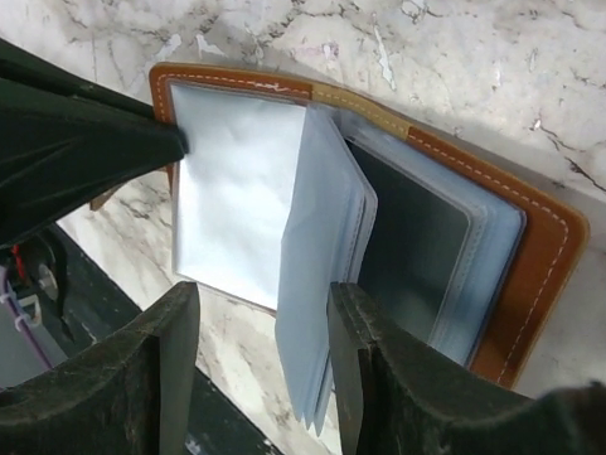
- depth at the spot at pixel x=17, y=391: 7.7 centimeters
- the spot at pixel x=112, y=250 distance from lens: 34.3 centimeters
- the spot at pixel x=522, y=48 range from camera: 13.9 centimeters
- camera depth of the spot at pixel x=270, y=109: 18.6 centimeters
- the spot at pixel x=575, y=73 to the spot at pixel x=508, y=37 straight line: 1.9 centimeters
- depth to the spot at pixel x=508, y=37: 14.1 centimeters
- range to the spot at pixel x=575, y=73: 13.3 centimeters
